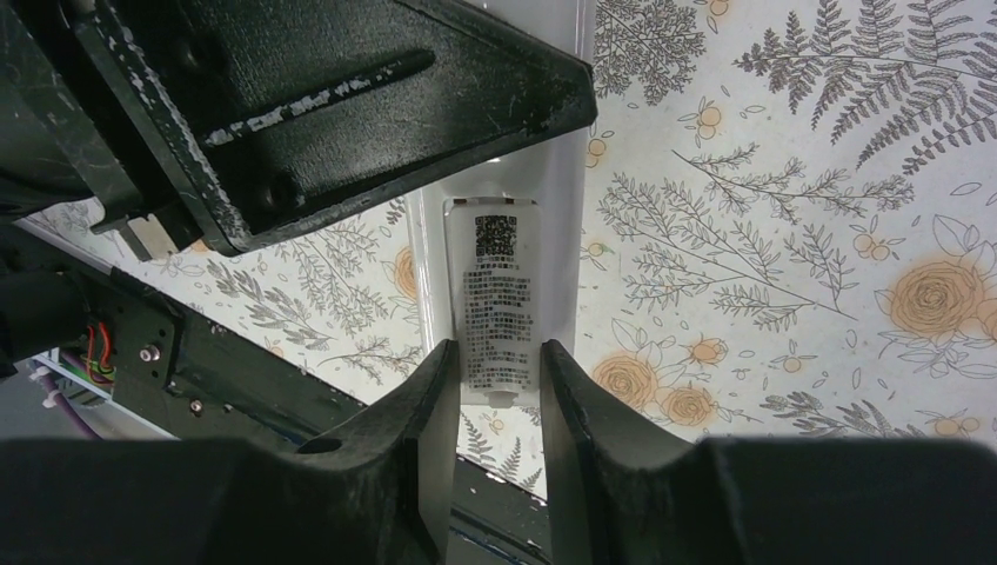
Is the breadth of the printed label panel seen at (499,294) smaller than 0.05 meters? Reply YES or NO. YES
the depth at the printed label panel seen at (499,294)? Estimated at 135 millimeters.
